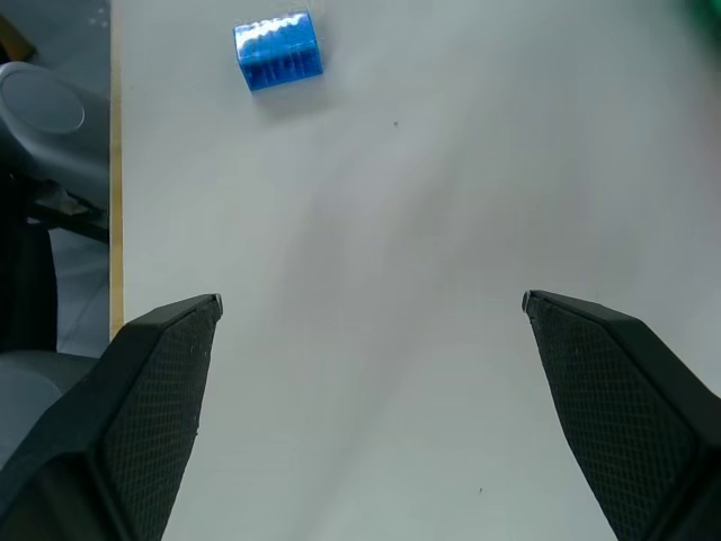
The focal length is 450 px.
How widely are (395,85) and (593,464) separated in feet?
0.509

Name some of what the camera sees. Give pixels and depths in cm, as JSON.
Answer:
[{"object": "blue block", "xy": [277, 51], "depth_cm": 17.4}]

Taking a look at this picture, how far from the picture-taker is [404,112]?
0.585 ft

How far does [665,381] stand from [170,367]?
75 millimetres

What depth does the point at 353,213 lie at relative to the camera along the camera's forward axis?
16.6 cm

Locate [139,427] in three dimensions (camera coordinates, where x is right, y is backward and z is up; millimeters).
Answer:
(-30, -62, -22)

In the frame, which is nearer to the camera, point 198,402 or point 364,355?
point 198,402

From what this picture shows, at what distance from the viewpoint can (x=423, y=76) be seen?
183 millimetres

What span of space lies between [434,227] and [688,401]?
0.351ft

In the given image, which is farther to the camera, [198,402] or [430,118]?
[430,118]

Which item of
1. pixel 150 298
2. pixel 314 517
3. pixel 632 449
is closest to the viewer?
pixel 632 449

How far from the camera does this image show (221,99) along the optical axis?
192mm

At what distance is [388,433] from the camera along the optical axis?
0.451 feet

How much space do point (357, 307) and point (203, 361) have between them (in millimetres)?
72

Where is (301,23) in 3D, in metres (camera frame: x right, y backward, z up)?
(-0.021, -0.176, 0.098)

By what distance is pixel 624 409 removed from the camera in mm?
68

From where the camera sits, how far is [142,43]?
20.8 centimetres

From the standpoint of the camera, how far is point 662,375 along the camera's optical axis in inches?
2.52
